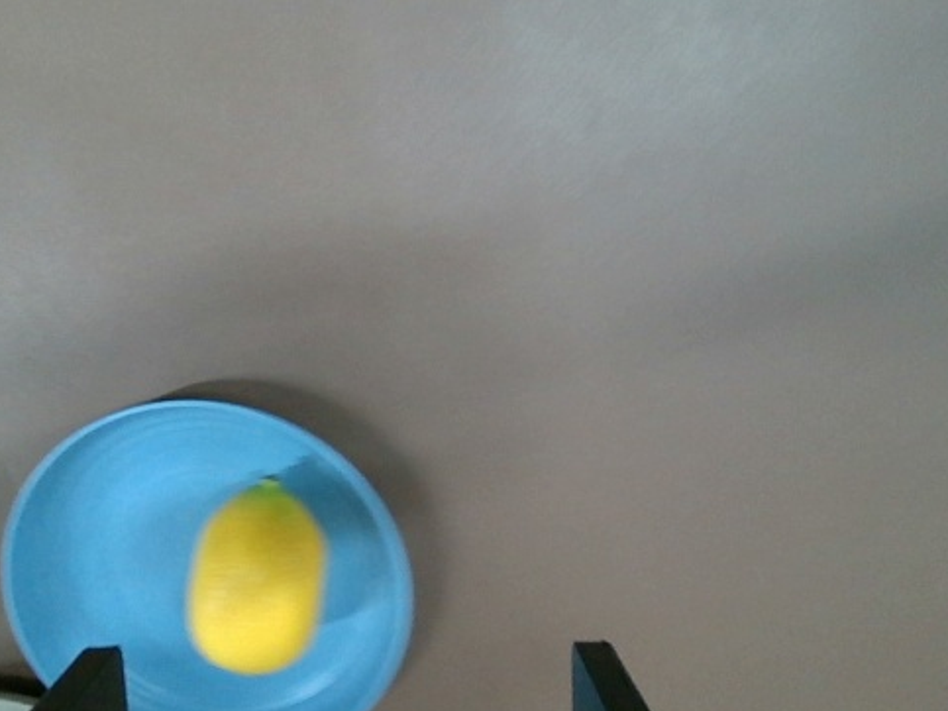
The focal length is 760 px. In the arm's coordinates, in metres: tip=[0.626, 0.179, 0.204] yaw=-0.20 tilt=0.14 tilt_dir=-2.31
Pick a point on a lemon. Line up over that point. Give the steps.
Lemon: at (260, 570)
Where the gripper would land: (406, 397)
Error right in the image ≈ -0.061 m
Error up in the image ≈ -0.061 m
Image right, in the arm's axes = (cos(yaw), sin(yaw)) = (cos(-0.20), sin(-0.20)) = (0.980, -0.199)
Image up, in the arm's axes = (-sin(yaw), cos(yaw)) = (0.199, 0.980)
Move = error right × image right + error up × image up = -0.061 × (0.980, -0.199) + (-0.061) × (0.199, 0.980) = (-0.072, -0.048) m
Target = tip + move = (0.626, 0.179) + (-0.072, -0.048) = (0.554, 0.131) m
Length of the move = √((-0.072)² + (-0.048)²) = 0.087 m
Lined up to begin with (within 0.02 m)? 0.087 ≥ 0.02, so no
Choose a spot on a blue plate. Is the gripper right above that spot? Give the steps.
Blue plate: at (110, 513)
Where the gripper would land: (406, 397)
Error right in the image ≈ -0.151 m
Error up in the image ≈ -0.060 m
Image right, in the arm's axes = (cos(yaw), sin(yaw)) = (cos(-0.20), sin(-0.20)) = (0.980, -0.199)
Image up, in the arm's axes = (-sin(yaw), cos(yaw)) = (0.199, 0.980)
Move = error right × image right + error up × image up = -0.151 × (0.980, -0.199) + (-0.060) × (0.199, 0.980) = (-0.160, -0.029) m
Target = tip + move = (0.626, 0.179) + (-0.160, -0.029) = (0.466, 0.150) m
Length of the move = √((-0.160)² + (-0.029)²) = 0.163 m
Lined up (within 0.02 m)? 0.163 ≥ 0.02, so no
